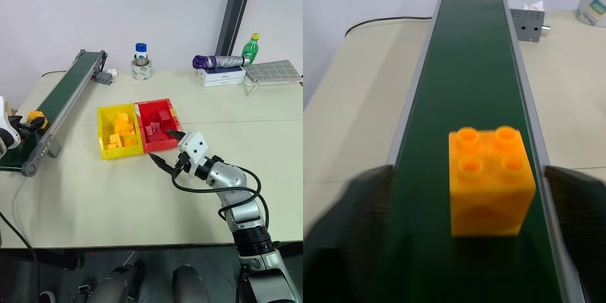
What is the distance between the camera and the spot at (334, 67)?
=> About 368 mm
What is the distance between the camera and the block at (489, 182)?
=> About 87 mm
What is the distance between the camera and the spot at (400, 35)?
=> About 429 mm
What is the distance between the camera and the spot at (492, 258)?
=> About 100 mm
